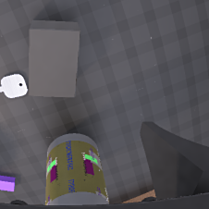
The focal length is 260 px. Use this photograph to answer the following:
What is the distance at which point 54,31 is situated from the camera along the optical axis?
0.221 metres

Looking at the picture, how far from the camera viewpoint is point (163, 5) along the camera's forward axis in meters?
0.268

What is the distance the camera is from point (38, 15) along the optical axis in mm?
249

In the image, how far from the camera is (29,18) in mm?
248
